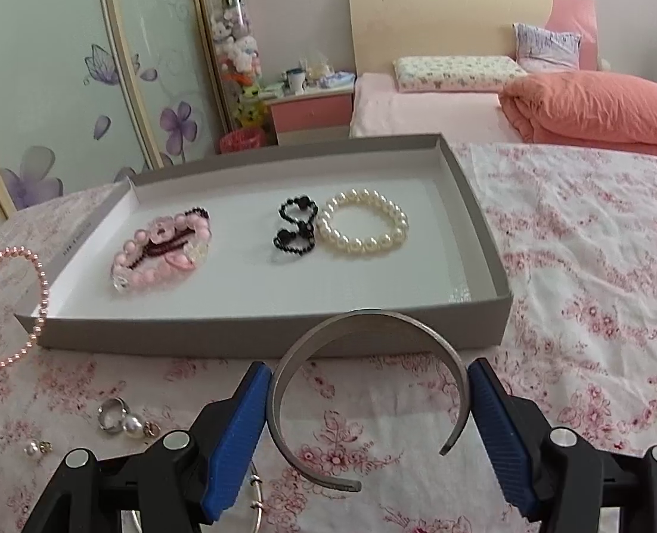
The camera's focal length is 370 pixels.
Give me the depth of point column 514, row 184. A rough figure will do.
Maybe 28 centimetres.
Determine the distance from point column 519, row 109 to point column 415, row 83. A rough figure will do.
55 centimetres or so.
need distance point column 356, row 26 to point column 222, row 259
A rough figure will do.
Close to 200 centimetres.
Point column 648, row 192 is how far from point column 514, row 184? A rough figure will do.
Around 15 centimetres, point to point.
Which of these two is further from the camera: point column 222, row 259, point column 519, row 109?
I'd go with point column 519, row 109.
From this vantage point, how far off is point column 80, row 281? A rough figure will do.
The camera is 28 centimetres from point column 80, row 281.
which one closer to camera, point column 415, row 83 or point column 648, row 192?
Point column 648, row 192 is nearer.
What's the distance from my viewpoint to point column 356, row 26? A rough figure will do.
Estimated at 174 centimetres.
